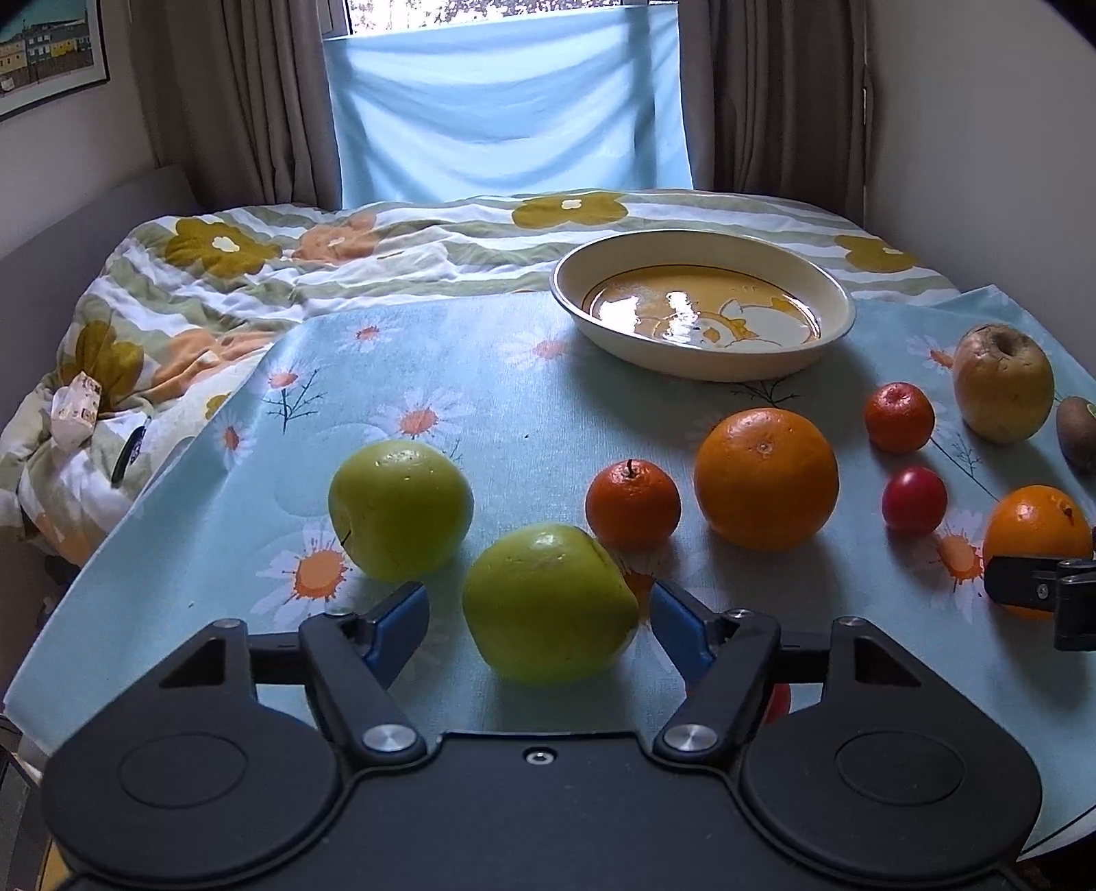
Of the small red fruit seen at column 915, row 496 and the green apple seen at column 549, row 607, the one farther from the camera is the small red fruit.
